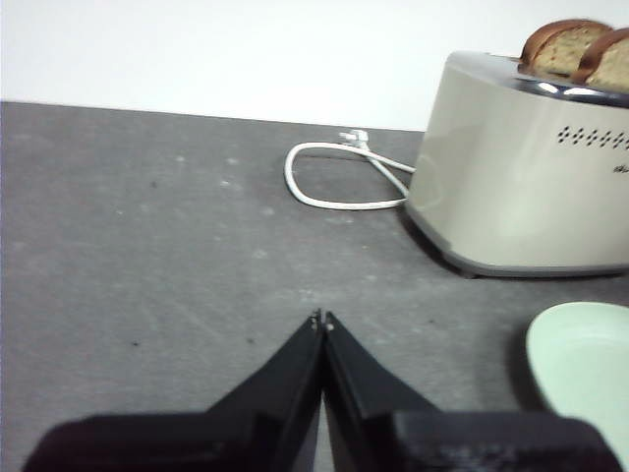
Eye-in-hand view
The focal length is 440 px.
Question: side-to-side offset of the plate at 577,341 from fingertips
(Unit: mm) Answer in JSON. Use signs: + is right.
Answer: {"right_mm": 198}

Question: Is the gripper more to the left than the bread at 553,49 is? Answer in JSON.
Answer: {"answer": true}

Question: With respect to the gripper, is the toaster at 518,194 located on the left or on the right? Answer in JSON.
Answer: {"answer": "right"}

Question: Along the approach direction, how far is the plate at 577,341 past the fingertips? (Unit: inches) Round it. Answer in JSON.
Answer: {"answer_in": 7}

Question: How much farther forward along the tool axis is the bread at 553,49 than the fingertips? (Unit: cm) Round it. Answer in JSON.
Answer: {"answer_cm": 31}

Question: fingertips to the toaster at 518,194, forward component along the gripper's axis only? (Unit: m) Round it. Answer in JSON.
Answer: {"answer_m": 0.24}

